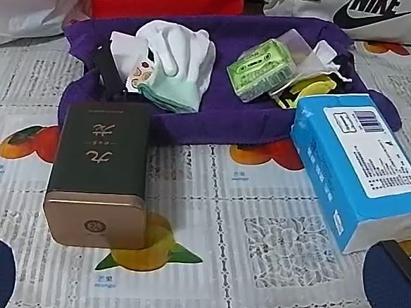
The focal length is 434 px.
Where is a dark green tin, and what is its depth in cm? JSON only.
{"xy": [98, 170], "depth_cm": 33.8}
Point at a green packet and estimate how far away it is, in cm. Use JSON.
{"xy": [260, 73], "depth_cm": 48.5}
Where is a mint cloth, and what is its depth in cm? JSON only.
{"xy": [179, 90], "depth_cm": 49.2}
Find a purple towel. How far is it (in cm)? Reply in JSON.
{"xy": [218, 118], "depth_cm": 43.7}
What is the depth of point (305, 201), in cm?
40.9
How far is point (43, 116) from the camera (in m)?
0.470
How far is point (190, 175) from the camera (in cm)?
42.5
